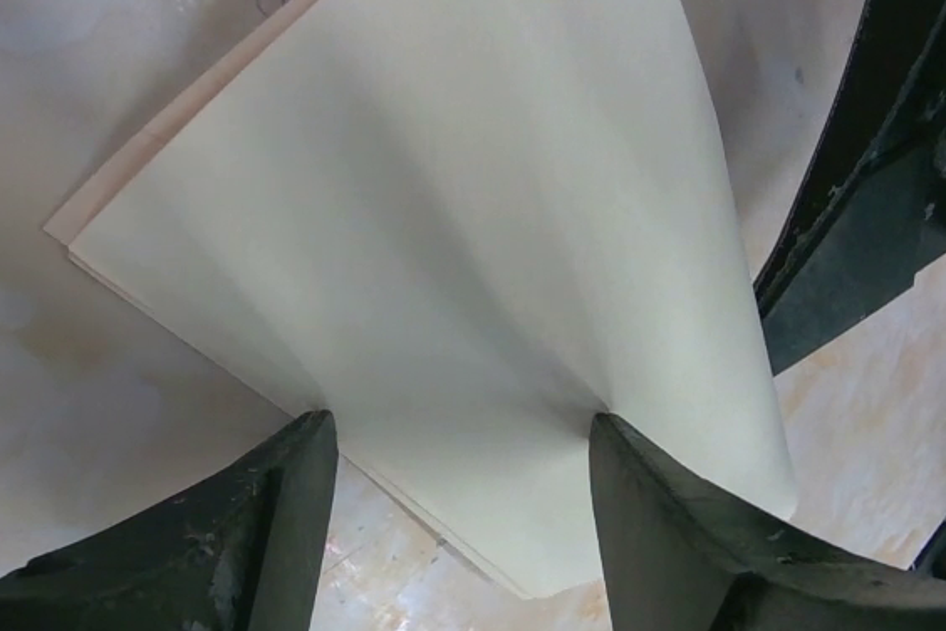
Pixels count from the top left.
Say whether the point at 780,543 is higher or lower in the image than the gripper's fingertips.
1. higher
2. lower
2
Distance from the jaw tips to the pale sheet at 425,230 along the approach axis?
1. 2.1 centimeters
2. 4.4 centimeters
1
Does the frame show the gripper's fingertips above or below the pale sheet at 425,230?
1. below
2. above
1
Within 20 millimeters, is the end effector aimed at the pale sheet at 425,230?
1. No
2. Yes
1
